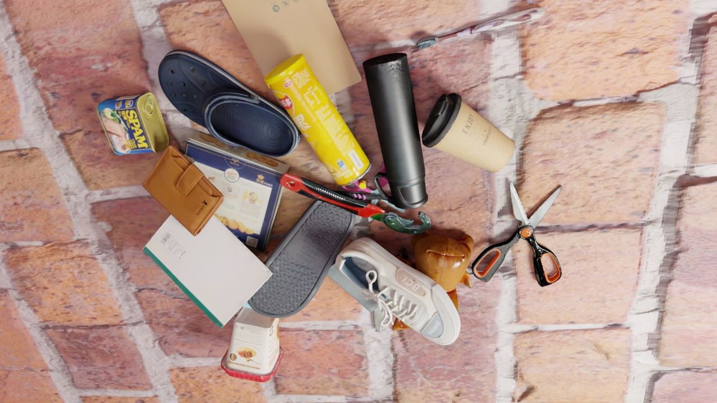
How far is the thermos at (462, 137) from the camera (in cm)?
80.1
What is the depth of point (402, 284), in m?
0.814
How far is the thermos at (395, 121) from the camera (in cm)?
82.1
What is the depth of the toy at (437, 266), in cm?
93.3
